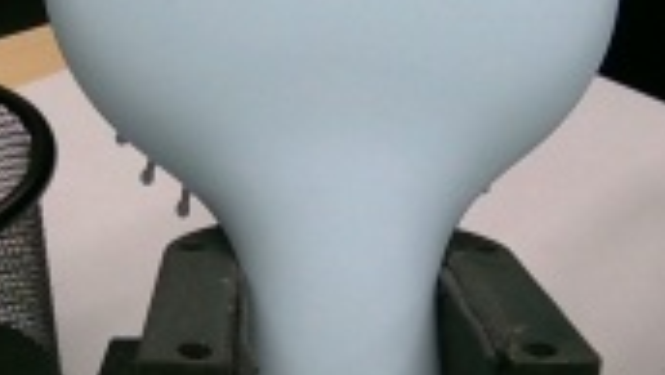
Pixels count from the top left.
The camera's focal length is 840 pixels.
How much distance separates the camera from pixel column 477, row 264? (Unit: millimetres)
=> About 104mm
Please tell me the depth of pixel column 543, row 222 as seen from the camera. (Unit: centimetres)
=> About 38.5cm
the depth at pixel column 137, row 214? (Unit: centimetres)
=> About 35.2cm
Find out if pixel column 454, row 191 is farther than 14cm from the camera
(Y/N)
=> N
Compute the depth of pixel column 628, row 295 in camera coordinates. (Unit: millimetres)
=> About 349mm
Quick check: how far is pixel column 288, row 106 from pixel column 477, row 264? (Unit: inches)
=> About 1.2in
